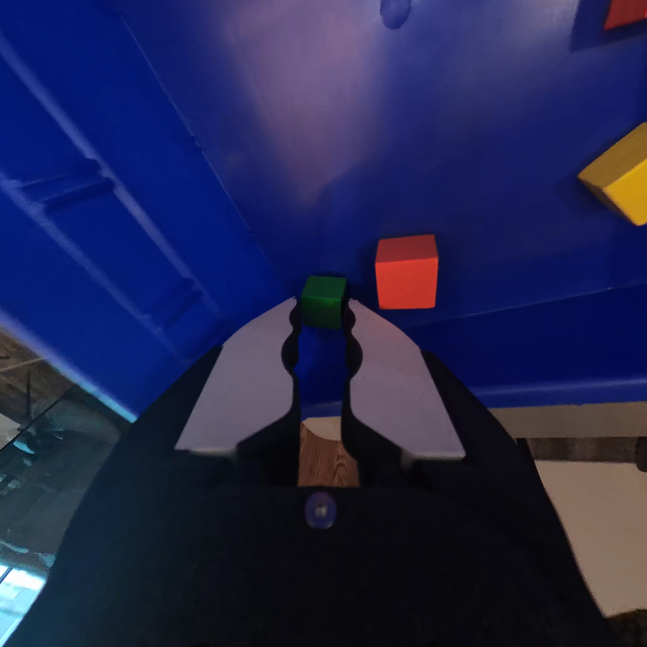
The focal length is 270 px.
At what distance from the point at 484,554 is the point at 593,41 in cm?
13.9

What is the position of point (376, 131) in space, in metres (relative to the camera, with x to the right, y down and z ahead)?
(0.021, -0.076, 0.108)

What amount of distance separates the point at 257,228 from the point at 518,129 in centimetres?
11.8

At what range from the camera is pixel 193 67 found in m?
0.107

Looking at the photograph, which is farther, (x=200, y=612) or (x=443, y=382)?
(x=443, y=382)

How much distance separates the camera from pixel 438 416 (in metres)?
0.072

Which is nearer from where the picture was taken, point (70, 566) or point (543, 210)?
point (70, 566)

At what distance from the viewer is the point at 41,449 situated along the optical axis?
5.302ft

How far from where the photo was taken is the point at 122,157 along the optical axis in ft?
0.317

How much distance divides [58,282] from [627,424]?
1.008ft

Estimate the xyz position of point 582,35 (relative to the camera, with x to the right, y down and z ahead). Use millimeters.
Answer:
(78, -86, 81)

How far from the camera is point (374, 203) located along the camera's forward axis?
0.410 feet

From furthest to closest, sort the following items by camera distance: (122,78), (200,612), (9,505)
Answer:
1. (9,505)
2. (122,78)
3. (200,612)

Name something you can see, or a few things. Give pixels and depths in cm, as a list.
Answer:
- green cube [322,301]: 13.3 cm
- red cube [406,273]: 11.6 cm
- yellow cube [620,178]: 8.5 cm
- blue box [244,140]: 12.0 cm

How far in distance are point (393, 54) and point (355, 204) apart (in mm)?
51

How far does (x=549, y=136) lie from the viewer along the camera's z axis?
97mm

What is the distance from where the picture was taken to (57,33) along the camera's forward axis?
84mm

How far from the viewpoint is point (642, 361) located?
0.102 m
